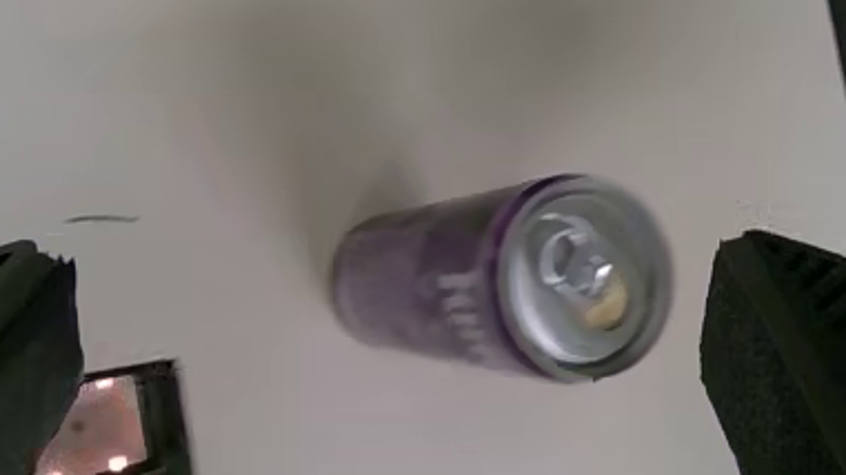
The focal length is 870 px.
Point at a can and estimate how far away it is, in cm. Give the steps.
Position in the image: (542, 276)
Edge pixels: (501, 189), (501, 367)
Size in pixels = 367 - 189 = 178 px
Physical size ≈ 4.8 cm
Depth = focal length × physical size / size in pixels = 870 × 4.8 / 178 = 23.5 cm
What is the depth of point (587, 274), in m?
0.23
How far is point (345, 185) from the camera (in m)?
0.36
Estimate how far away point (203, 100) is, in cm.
33.8
